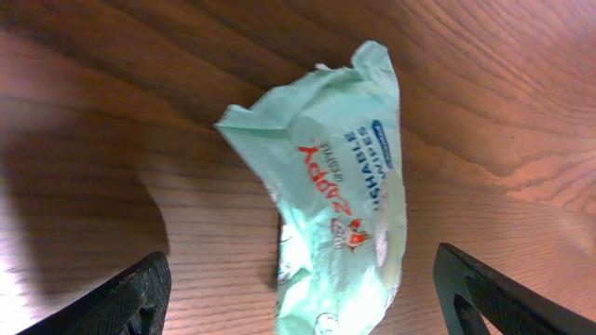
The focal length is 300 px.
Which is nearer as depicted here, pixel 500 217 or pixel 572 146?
pixel 500 217

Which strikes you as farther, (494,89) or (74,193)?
(494,89)

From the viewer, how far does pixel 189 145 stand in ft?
0.332

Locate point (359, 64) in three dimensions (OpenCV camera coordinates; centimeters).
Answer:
(2.5, -4.0, 11.9)

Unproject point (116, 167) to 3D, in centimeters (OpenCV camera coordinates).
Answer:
(-5.4, 0.1, 9.1)

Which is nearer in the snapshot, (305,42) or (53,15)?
(53,15)

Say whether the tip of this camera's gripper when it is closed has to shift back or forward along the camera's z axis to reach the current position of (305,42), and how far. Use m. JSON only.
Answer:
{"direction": "forward", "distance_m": 0.023}

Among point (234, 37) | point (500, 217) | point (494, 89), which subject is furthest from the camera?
point (500, 217)

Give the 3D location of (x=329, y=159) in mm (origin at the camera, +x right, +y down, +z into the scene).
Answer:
(11, -2, 99)

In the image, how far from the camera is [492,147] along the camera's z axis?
212mm

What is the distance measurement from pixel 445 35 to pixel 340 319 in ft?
0.500

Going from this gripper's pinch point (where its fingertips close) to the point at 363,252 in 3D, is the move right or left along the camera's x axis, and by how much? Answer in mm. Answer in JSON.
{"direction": "right", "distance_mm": 23}

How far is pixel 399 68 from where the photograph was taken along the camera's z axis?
5.83 inches

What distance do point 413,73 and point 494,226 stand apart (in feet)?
0.520

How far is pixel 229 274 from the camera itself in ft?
0.387

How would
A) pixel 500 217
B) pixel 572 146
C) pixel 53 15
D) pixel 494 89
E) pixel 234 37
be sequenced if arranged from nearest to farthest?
pixel 53 15 < pixel 234 37 < pixel 494 89 < pixel 500 217 < pixel 572 146

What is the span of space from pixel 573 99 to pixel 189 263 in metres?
0.355

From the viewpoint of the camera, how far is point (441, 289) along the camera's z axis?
85 millimetres

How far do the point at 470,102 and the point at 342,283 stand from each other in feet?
0.490

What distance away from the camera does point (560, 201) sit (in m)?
0.309

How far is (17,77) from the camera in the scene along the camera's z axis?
0.075m

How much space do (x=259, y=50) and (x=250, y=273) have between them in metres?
0.087

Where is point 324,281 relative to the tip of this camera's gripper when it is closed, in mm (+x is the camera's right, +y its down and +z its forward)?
(10, 5, 9)

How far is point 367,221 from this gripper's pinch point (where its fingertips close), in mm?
30

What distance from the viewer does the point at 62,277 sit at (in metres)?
0.088

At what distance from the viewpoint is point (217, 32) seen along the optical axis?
0.099 meters

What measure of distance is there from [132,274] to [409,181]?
14.1 cm
